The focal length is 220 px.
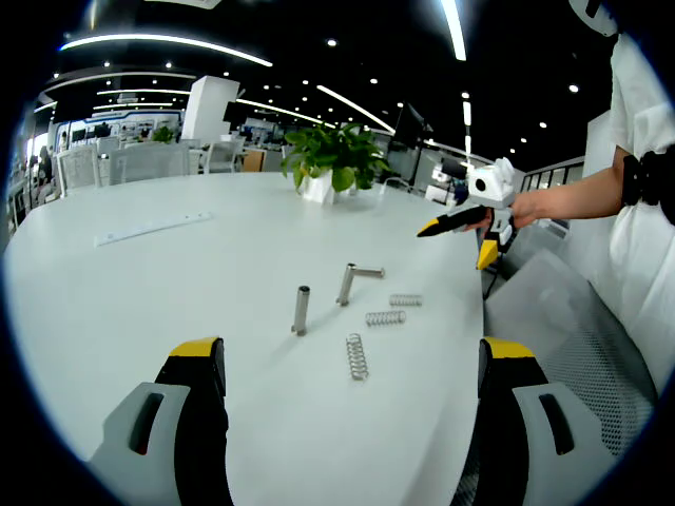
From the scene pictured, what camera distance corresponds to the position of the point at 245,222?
0.459 metres

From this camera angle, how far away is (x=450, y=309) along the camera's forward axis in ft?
1.090

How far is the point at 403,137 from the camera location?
1.694 m

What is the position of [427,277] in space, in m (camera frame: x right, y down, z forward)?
(0.158, 0.057, 0.420)

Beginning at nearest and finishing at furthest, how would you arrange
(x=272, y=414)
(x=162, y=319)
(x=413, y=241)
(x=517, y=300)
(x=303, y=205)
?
(x=272, y=414)
(x=162, y=319)
(x=517, y=300)
(x=413, y=241)
(x=303, y=205)

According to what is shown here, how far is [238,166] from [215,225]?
3131 millimetres

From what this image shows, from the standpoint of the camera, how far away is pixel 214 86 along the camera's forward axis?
3.662m

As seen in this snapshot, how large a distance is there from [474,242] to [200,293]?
92.4 centimetres

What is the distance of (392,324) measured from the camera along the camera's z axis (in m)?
0.273

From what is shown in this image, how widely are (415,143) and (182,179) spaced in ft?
6.302

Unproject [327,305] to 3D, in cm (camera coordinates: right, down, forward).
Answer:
(-2.6, 7.2, 28.0)

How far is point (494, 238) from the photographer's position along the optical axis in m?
0.275

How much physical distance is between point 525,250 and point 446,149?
16.479 ft

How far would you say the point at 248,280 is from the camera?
28.1 cm

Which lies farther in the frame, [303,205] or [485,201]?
[303,205]

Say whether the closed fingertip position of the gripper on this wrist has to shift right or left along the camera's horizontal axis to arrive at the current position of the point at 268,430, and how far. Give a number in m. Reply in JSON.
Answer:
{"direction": "left", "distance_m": 0.062}

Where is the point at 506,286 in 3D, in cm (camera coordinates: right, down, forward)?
(29.9, 7.1, 34.0)

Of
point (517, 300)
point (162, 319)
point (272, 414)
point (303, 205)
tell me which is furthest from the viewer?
point (303, 205)

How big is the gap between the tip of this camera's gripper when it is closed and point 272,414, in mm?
95

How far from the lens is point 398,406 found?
0.162 m

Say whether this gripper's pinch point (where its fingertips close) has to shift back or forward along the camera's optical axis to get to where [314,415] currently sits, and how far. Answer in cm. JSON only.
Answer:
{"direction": "forward", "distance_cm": 2.5}

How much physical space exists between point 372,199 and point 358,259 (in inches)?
28.47

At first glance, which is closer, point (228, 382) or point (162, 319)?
point (228, 382)

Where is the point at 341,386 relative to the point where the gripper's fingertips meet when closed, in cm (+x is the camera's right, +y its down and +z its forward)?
(-0.9, 6.5, 5.9)

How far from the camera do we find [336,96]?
4580mm

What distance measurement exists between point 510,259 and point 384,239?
4.780 feet
